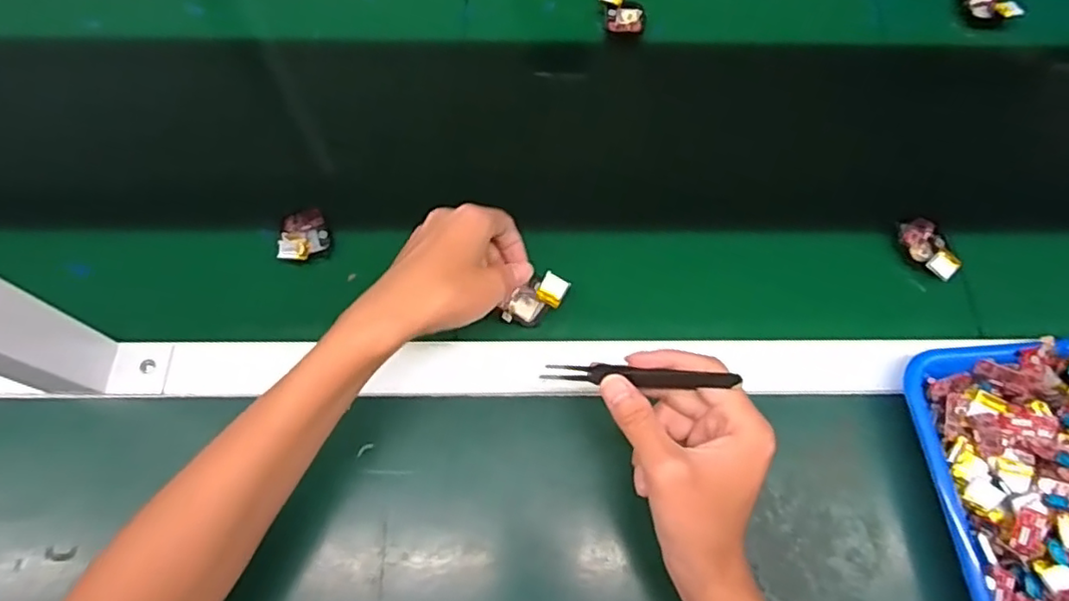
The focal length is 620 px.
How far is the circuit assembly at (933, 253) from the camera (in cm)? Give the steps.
Edge pixels: (907, 221), (949, 280)
Actual size ≈ 5.9 cm
Size in pixels = √((949 - 907)² + (280 - 221)²) = 72 px
Depth = focal length × actual size / size in pixels = 620 × 5.9 / 72 = 50.8 cm
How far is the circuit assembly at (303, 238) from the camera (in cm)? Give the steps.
Edge pixels: (277, 240), (331, 240)
Actual size ≈ 4.3 cm
Size in pixels = 331 - 277 = 54 px
Depth = focal length × actual size / size in pixels = 620 × 4.3 / 54 = 49.4 cm
